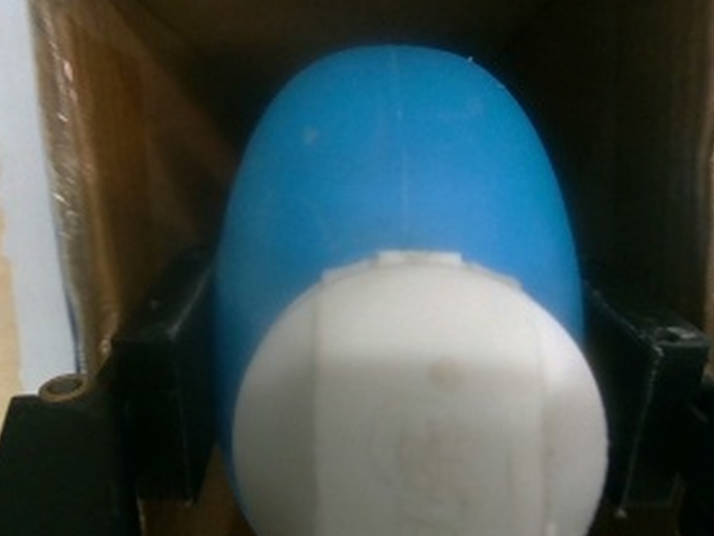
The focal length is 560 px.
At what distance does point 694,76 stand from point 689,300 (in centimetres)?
3.5

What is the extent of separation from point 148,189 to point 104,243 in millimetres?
22

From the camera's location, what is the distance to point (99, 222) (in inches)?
3.49

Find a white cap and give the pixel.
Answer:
(400, 274)

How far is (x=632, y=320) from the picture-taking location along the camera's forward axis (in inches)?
2.99

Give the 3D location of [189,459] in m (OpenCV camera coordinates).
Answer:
(-0.023, 0.026, 0.076)

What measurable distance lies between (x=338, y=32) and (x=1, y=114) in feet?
0.649

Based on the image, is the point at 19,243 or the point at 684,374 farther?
the point at 19,243

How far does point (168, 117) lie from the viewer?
0.120 metres

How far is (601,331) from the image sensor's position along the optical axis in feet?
0.266

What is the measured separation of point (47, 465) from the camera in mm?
57

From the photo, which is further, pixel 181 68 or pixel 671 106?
pixel 181 68

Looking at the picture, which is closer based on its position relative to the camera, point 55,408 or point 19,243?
point 55,408

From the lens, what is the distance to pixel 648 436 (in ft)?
0.245

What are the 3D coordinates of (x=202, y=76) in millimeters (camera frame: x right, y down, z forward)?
(-40, -50, 142)

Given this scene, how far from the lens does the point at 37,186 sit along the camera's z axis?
25.3 cm

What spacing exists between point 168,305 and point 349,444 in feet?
0.114

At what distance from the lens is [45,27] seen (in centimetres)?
7.9
